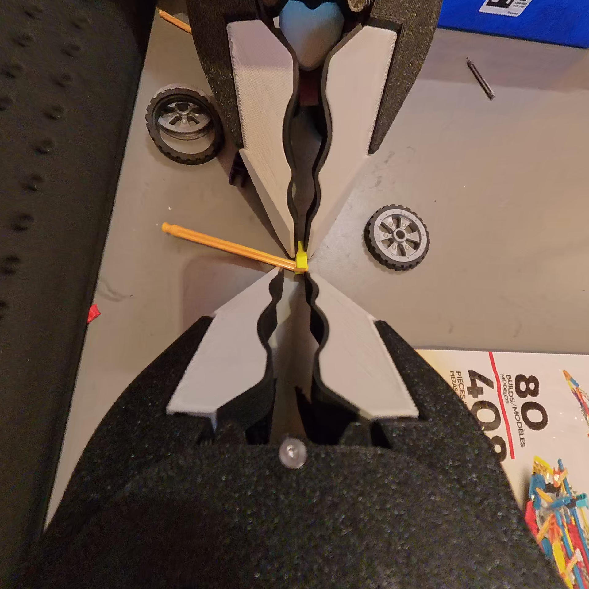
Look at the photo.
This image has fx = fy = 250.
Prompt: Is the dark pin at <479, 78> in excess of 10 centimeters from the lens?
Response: yes

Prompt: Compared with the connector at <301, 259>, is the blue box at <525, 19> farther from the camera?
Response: yes

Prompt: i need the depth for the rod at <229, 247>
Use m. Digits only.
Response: 0.145

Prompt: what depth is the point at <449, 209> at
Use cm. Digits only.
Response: 18.6

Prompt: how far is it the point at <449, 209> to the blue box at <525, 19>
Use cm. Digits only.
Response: 21.0

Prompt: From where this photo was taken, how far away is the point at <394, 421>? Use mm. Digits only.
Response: 62

